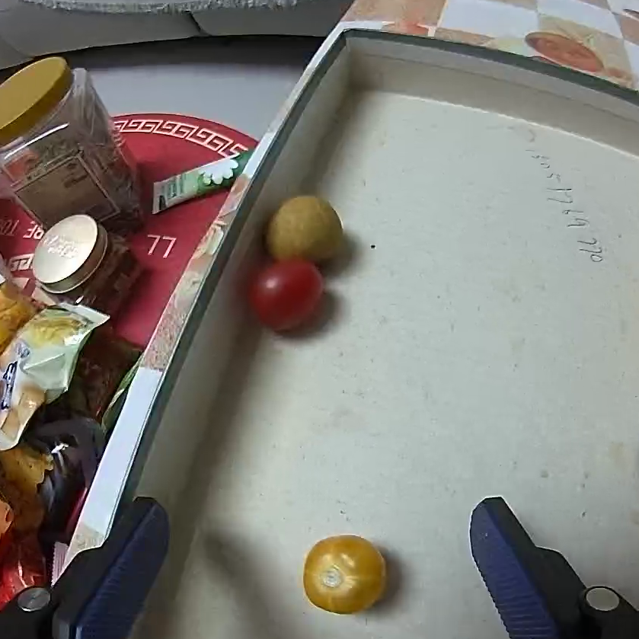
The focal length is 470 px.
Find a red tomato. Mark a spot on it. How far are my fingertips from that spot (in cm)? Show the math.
Where the fingertips would meet: pixel (319, 499), depth: about 13.1 cm
Red tomato: pixel (287, 292), depth: about 14.5 cm
Forward = object depth - fingertip depth = 14.5 - 13.1 = 1.4 cm
Right of the fingertips: about -1.0 cm
Down from the fingertips: about -6.1 cm
Distance = sqrt(forward^2 + right^2 + down^2) = sqrt(1.4^2 + (-1.0)^2 + (-6.1)^2) = 6.3 cm
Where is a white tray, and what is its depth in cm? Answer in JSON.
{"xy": [499, 343], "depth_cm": 14.9}
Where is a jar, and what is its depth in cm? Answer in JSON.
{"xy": [80, 263], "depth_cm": 34.7}
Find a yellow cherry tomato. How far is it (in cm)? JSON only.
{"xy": [343, 570], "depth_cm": 11.2}
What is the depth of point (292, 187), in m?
0.17
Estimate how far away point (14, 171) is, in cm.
31.4
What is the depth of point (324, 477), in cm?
14.1
